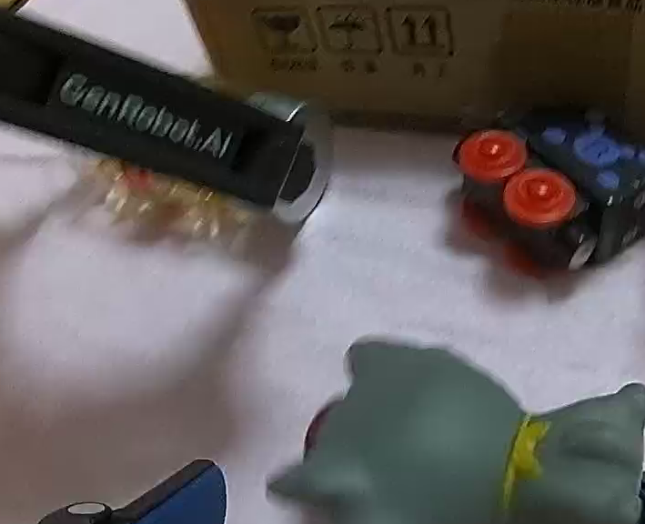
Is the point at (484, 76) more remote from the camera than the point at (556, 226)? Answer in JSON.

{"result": true}

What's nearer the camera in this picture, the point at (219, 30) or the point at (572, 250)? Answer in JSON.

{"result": "point at (572, 250)"}

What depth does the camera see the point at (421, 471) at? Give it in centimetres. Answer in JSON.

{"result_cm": 12.4}

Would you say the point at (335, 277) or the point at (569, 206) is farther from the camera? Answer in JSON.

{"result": "point at (335, 277)"}

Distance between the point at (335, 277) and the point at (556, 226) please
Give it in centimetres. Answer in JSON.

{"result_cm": 6.9}

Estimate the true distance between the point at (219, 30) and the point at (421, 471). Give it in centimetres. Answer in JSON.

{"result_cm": 17.2}

